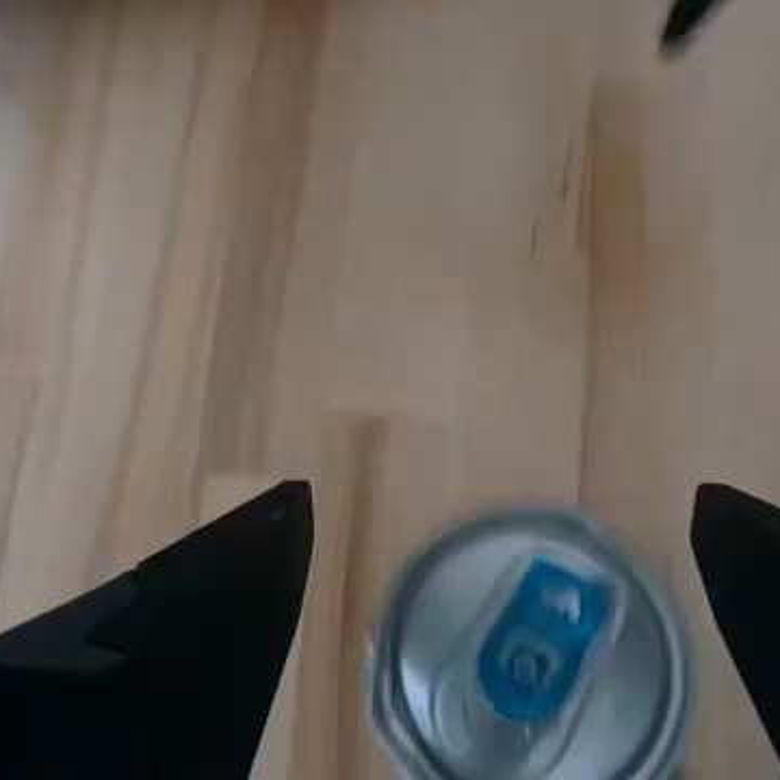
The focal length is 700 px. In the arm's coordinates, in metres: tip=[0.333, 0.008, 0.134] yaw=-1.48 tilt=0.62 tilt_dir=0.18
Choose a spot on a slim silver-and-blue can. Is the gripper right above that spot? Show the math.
Slim silver-and-blue can: pixel (531, 648)
Going straight down, the gripper lands at: (510, 522)
Offset right in the picture: about 0.003 m
Offset up in the picture: about -0.019 m
Picture right, in the arm's axes = (cos(yaw), sin(yaw)) = (cos(-1.48), sin(-1.48)) = (0.091, -0.996)
Picture up, in the arm's axes = (-sin(yaw), cos(yaw)) = (0.996, 0.091)
Move = offset right * picture right + offset up * picture up = 0.003 * (0.091, -0.996) + (-0.019) * (0.996, 0.091) = (-0.019, -0.005) m
New position = tip + move = (0.333, 0.008) + (-0.019, -0.005) = (0.314, 0.003) m
Length of the move = sqrt((-0.019)^2 + (-0.005)^2) = 0.01965 m
Lined up (within 0.02 m)? 0.01965 < 0.02, so yes
